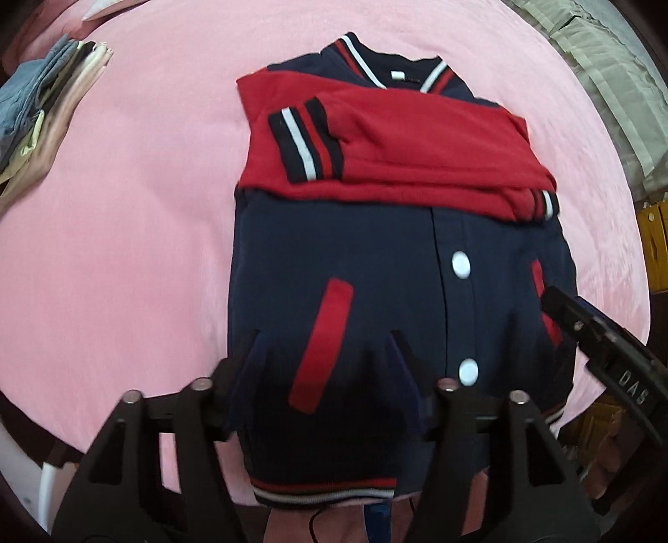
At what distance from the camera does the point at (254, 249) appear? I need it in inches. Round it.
7 in
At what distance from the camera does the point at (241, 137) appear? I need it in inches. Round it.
8 in
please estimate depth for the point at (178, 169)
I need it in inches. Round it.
7 in
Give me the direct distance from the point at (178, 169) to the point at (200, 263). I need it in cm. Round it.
10 cm
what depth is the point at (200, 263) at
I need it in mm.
173 mm
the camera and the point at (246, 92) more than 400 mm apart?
no
